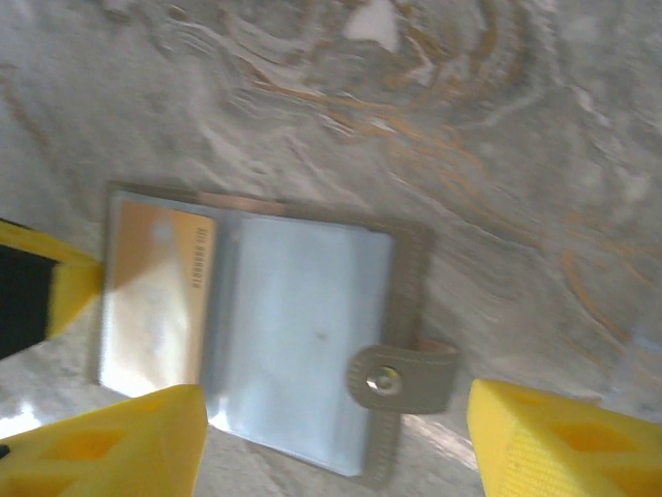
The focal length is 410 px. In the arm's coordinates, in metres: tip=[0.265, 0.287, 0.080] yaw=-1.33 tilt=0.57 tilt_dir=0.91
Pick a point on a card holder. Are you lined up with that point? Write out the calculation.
Card holder: at (311, 359)
Spot straight below the gripper: (399, 341)
Offset right in the image ≈ -0.034 m
Offset up in the image ≈ -0.008 m
Image right, in the arm's axes = (cos(yaw), sin(yaw)) = (cos(-1.33), sin(-1.33)) = (0.238, -0.971)
Image up, in the arm's axes = (-sin(yaw), cos(yaw)) = (0.971, 0.238)
Move = offset right · image right + offset up · image up = -0.034 · (0.238, -0.971) + (-0.008) · (0.971, 0.238) = (-0.016, 0.031) m
New position = tip + move = (0.265, 0.287) + (-0.016, 0.031) = (0.249, 0.318) m
Distance to move = √((-0.016)² + 0.031²) = 0.035 m
Lined up (within 0.02 m)? 0.035 ≥ 0.02, so no
